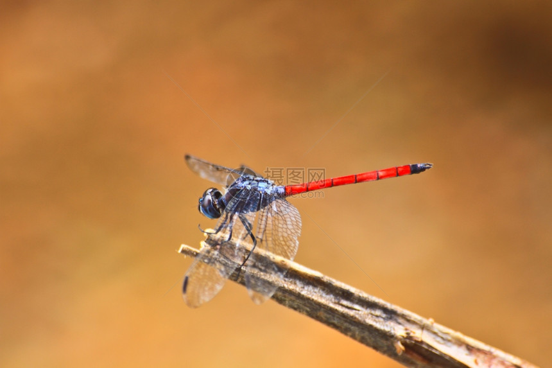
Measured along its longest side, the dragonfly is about 4.2 cm.
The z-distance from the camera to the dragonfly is 7.3 cm.
